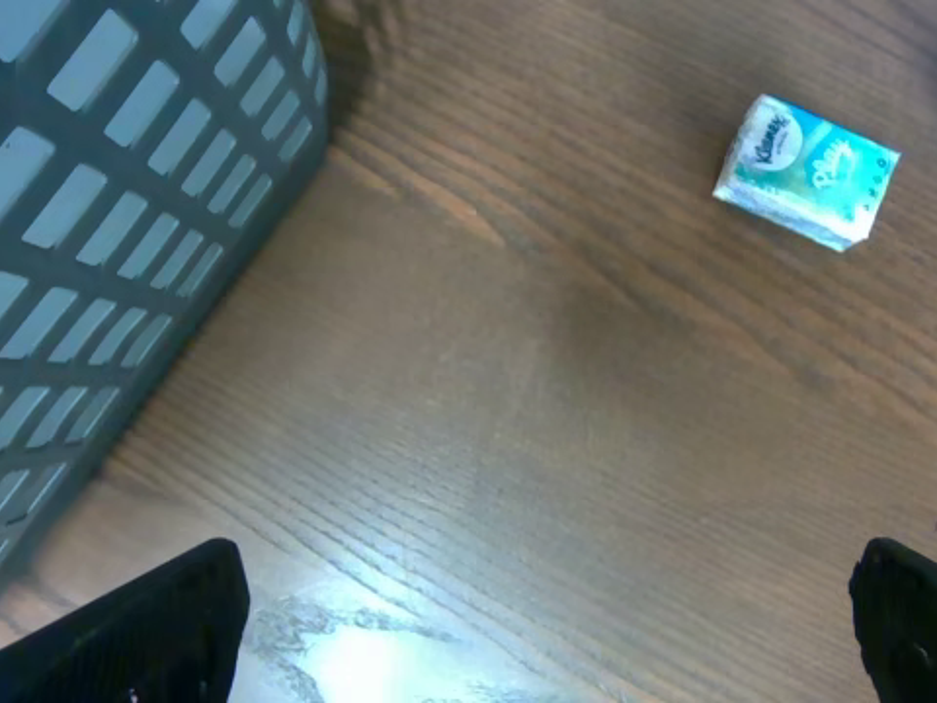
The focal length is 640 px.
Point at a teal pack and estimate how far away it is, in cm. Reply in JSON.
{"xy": [805, 174], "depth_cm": 30.6}
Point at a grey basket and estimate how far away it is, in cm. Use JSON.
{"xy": [120, 118], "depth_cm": 17.7}
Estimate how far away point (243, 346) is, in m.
0.32
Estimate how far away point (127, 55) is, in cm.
16.8
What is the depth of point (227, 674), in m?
0.09
